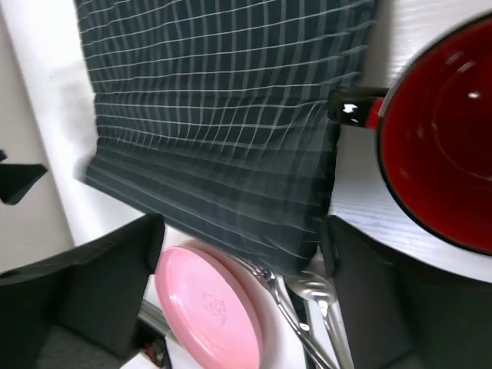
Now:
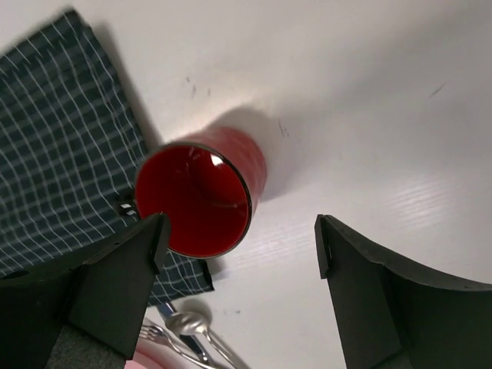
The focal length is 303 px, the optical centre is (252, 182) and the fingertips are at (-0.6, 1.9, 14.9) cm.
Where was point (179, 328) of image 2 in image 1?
[297, 286]
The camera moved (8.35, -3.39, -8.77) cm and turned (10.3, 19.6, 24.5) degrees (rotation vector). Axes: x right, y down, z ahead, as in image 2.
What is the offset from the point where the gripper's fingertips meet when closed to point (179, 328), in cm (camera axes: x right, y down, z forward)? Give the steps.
Match in image 1: (297, 286)
Lens distortion: small
Without the rotation = (297, 286) rotated by (-10.3, -19.6, -24.5) degrees = (249, 340)
Disparity in x = 249 − 179 = 70 px
Pixels from centre = 249 − 252 = -3 px
Depth = (focal length × move right − pixels from centre × move ahead) / disparity = (303 × 8.35 − (-3) × (-8.77)) / 70 = (2530.05 − 26.31) / 70 = 2503.74 / 70 = 35.8 cm
Right of the camera ≈ -8.7 cm
Down from the camera ≈ 17.4 cm
Offset = (right, down, depth) − fingertips = (-8.7, 17.4, 35.8) − (-0.6, 1.9, 14.9) = (-8.1, 15.5, 20.9) cm
Between the fingers? no
